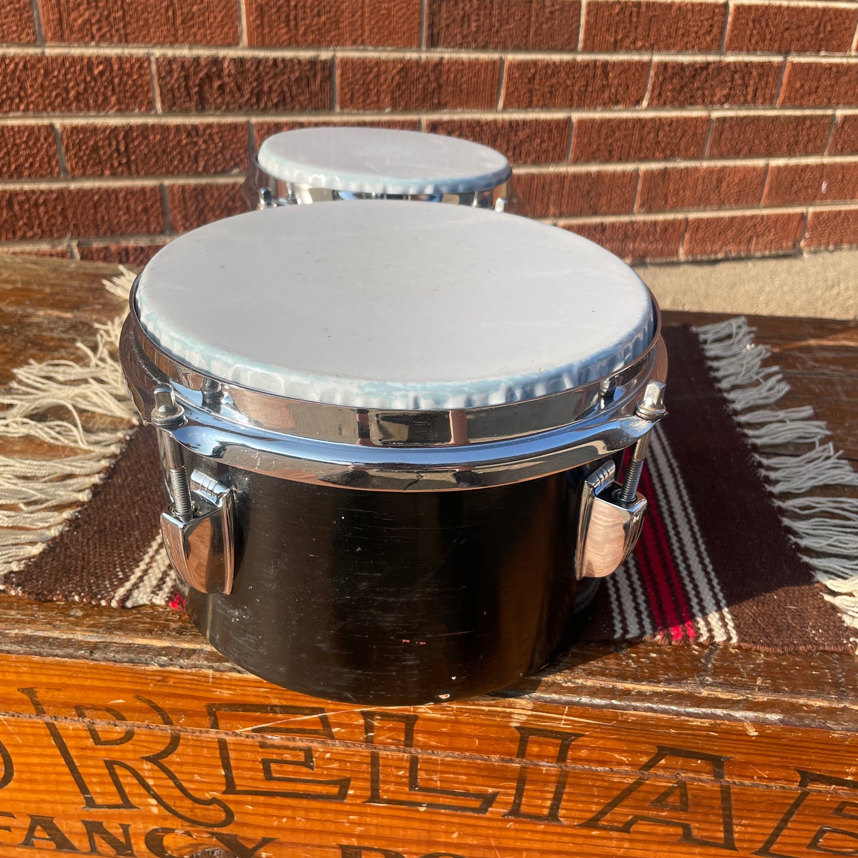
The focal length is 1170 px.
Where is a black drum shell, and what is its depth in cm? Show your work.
Position in the image: (393, 587)
Endpoints: (188, 594), (576, 583)
Size in pixels = √((576 − 188)² + (594 − 583)²) = 388 px
True size ≈ 18.4 cm
Depth = focal length × true size / size in pixels = 1170 × 18.4 / 388 = 55.5 cm
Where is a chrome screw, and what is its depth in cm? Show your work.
Position in the image: (171, 448)
Endpoints: (161, 385), (185, 520)
Size in pixels = √((185 − 161)² + (520 − 385)²) = 137 px
True size ≈ 6.2 cm
Depth = focal length × true size / size in pixels = 1170 × 6.2 / 137 = 52.9 cm
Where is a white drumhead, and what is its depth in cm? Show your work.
Position in the image: (393, 303)
Endpoints: (136, 294), (651, 316)
Size in pixels = √((651 − 136)² + (316 − 294)²) = 515 px
True size ≈ 24.1 cm
Depth = focal length × true size / size in pixels = 1170 × 24.1 / 515 = 54.8 cm
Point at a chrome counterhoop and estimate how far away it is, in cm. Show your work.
Position in the image: (399, 431)
Endpoints: (142, 414), (643, 435)
Size in pixels = √((643 − 142)² + (435 − 414)²) = 501 px
True size ≈ 21.8 cm
Depth = focal length × true size / size in pixels = 1170 × 21.8 / 501 = 50.9 cm
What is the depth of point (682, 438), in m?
0.847
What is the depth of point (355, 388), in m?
0.489
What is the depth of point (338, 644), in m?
0.562
